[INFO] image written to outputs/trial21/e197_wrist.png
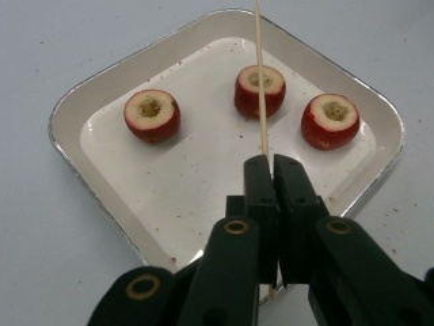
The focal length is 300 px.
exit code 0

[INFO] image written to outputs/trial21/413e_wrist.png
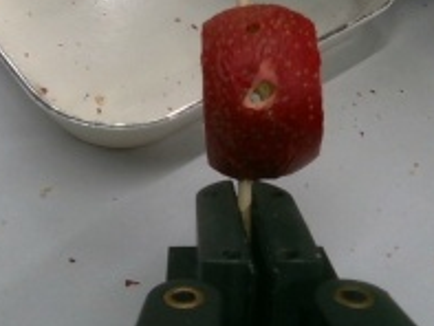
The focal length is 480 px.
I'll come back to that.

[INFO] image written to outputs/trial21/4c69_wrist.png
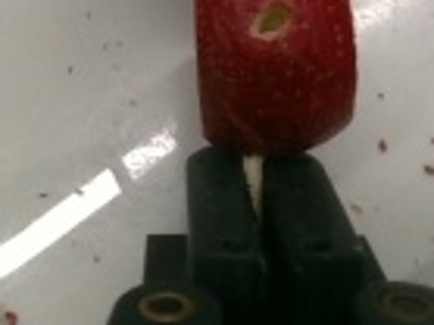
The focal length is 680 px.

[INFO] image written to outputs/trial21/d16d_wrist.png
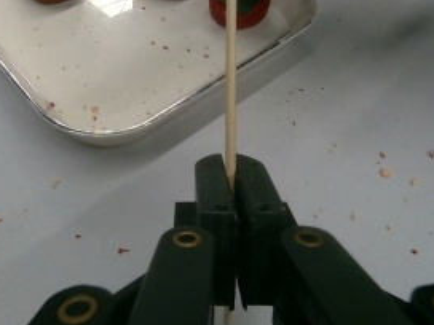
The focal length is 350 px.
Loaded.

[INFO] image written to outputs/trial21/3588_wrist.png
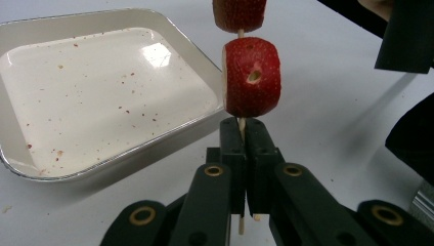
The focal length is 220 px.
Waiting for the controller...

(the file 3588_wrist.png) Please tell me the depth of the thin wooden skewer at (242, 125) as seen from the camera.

~3.7 inches

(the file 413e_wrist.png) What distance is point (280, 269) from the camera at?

~2.8 inches

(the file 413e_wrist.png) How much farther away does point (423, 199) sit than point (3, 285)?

~1.5 inches

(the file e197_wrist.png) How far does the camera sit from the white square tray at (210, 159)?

~6.4 inches

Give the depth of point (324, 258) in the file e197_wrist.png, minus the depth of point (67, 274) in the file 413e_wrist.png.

-2.3 inches

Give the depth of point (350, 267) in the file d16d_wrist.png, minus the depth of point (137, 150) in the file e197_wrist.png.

-4.1 inches

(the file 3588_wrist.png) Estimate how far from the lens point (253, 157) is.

~3.0 inches

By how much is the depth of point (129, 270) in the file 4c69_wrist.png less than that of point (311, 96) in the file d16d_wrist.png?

2.4 inches

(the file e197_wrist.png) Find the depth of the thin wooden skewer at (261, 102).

~6.0 inches

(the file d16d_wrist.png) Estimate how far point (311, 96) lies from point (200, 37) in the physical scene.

~2.5 inches

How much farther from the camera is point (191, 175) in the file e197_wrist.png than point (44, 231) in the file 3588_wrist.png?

1.8 inches

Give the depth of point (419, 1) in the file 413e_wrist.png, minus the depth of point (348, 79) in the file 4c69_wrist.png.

5.3 inches

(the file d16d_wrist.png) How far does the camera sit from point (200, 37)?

~6.9 inches

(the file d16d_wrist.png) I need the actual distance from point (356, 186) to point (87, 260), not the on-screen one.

~4.4 inches

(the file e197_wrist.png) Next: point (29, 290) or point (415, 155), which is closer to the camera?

point (29, 290)

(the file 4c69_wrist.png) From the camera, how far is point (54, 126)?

~4.6 inches

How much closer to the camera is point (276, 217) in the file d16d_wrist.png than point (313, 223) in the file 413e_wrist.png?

2.7 inches

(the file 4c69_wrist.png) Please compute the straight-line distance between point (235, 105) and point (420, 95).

~2.0 inches

